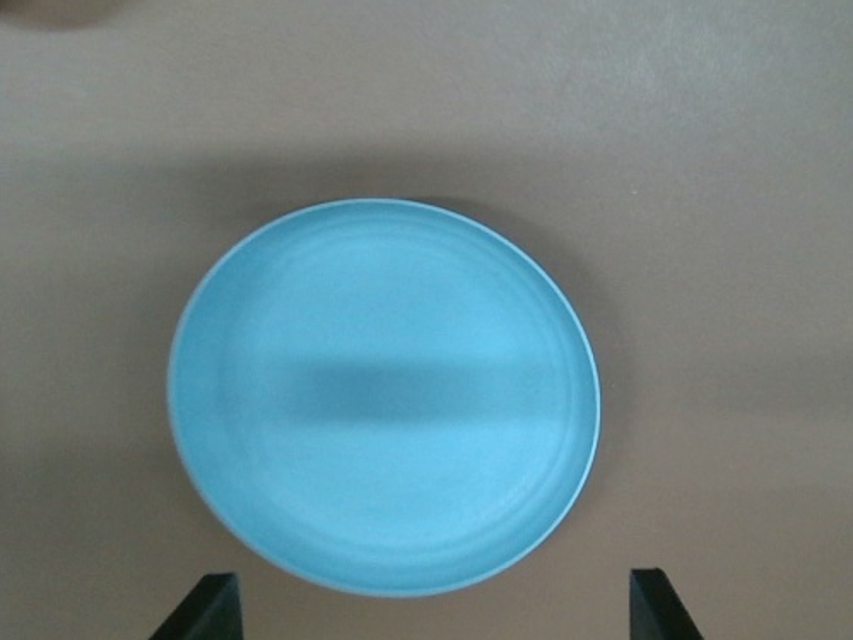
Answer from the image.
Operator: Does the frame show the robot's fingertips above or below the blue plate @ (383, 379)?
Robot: Below.
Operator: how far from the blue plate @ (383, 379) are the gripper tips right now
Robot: Approximately 16.2 centimeters.
